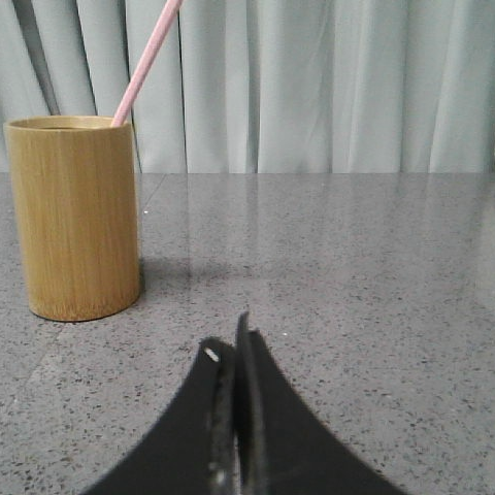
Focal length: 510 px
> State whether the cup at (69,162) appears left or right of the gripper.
Should be left.
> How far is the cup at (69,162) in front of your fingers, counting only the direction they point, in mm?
Approx. 210 mm.
